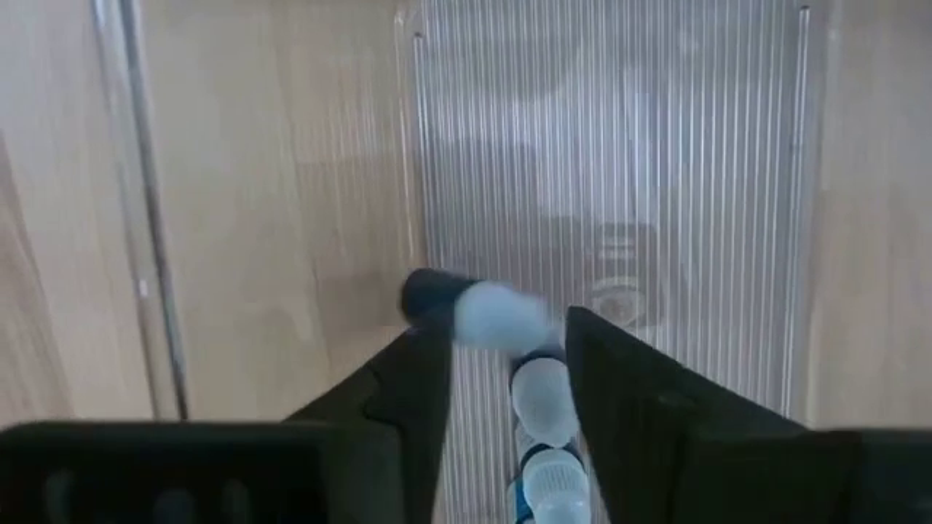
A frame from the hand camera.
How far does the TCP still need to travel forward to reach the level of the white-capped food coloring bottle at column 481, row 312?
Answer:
2.2cm or so.
